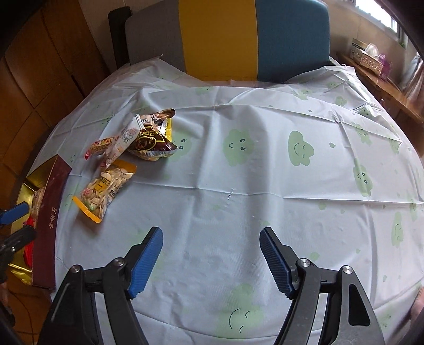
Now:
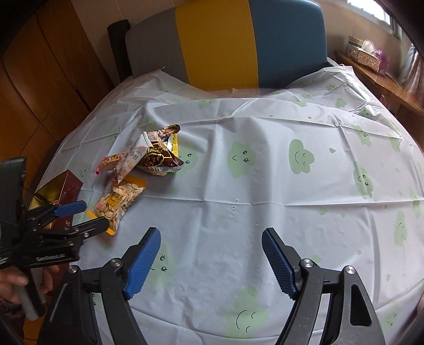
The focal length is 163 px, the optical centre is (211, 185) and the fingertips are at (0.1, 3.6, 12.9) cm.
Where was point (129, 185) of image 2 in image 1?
[118, 170]
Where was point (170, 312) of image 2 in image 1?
[158, 309]
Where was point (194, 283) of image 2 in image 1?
[184, 278]
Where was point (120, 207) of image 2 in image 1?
[108, 194]
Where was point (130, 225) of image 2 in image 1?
[118, 213]
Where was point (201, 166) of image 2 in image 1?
[195, 153]
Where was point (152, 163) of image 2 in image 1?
[144, 146]
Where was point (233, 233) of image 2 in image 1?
[228, 224]
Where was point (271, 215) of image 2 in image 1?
[269, 207]
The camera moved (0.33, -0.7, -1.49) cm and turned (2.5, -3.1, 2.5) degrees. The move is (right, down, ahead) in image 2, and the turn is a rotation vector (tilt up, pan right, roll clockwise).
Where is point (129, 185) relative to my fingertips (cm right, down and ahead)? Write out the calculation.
Same point in image 1: (118, 170)
Lens distortion: too large to triangulate
Depth by eye ≈ 23.1 cm
Right of the camera ≈ -12.7 cm
Down from the camera ≈ 0.0 cm
Offset = (right, down, depth) - fingertips = (-12.7, 0.0, 23.1) - (0.1, 3.6, 12.9) = (-12.8, -3.6, 10.2) cm
Between the fingers? no
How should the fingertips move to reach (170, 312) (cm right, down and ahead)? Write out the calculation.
Same point in image 1: (158, 309)
Lens distortion: too large to triangulate
Depth by eye ≈ 14.4 cm
Right of the camera ≈ -4.7 cm
Down from the camera ≈ 14.9 cm
Offset = (right, down, depth) - fingertips = (-4.7, 14.9, 14.4) - (0.1, 3.6, 12.9) = (-4.8, 11.3, 1.5) cm
Between the fingers? no
